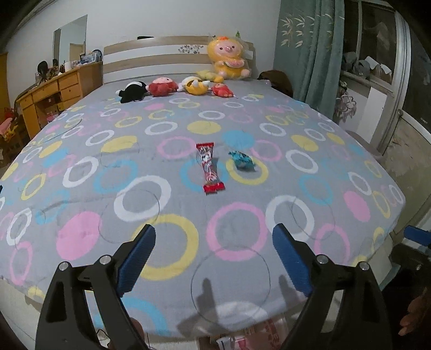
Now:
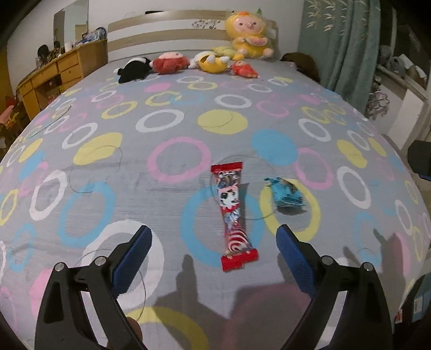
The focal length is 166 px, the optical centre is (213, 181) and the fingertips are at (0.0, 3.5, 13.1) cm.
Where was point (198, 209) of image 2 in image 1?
[189, 168]
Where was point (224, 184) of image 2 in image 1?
[203, 152]
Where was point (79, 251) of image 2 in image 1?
[113, 194]
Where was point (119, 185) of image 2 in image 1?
[139, 160]
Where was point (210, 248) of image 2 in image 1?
[197, 183]
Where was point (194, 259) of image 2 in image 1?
[188, 189]
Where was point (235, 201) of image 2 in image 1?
[209, 158]
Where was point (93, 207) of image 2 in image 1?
[121, 173]
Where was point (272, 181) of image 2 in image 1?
[232, 153]
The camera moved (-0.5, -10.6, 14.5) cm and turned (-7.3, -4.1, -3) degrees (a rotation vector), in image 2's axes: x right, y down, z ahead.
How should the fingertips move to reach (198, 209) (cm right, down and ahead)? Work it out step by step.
Same point in image 1: (189, 168)
Lens distortion: small
Without the rotation = (189, 168) rotated by (7.3, 4.1, 3) degrees = (202, 146)
Parallax in y = 146 - 209 = -63 px
Pixels from centre = 146 - 181 = -35 px
Depth = (focal length * move down - pixels from centre * move ahead) / parallax = (166 * (-10.6) - (-35) * 14.5) / (-63) = (-1759.6 - (-507.5)) / (-63) = -1252.1 / (-63) = 19.9 cm
Right of the camera = (x - centre x) * depth / focal length = (198 - 213) * 19.9 / 166 = -1.8 cm
Down from the camera = (y - centre y) * depth / focal length = (209 - 181) * 19.9 / 166 = 3.4 cm
From the fingertips = (right, down, depth) - fingertips = (-1.8, 3.4, 19.9) - (0.0, 3.5, 13.1) = (-1.8, -0.1, 6.8) cm
If I closed now, would that point be between the fingertips? no
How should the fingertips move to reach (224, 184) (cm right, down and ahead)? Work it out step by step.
Same point in image 1: (203, 152)
Lens distortion: small
Without the rotation = (203, 152) rotated by (7.3, 4.1, 3) degrees = (217, 129)
Parallax in y = 129 - 184 = -55 px
Pixels from centre = 129 - 181 = -52 px
Depth = (focal length * move down - pixels from centre * move ahead) / parallax = (166 * (-10.6) - (-52) * 14.5) / (-55) = (-1759.6 - (-754)) / (-55) = -1005.6 / (-55) = 18.3 cm
Right of the camera = (x - centre x) * depth / focal length = (224 - 213) * 18.3 / 166 = 1.2 cm
Down from the camera = (y - centre y) * depth / focal length = (184 - 181) * 18.3 / 166 = 0.3 cm
From the fingertips = (right, down, depth) - fingertips = (1.2, 0.3, 18.3) - (0.0, 3.5, 13.1) = (1.2, -3.2, 5.2) cm
If I closed now, would that point be between the fingertips? no
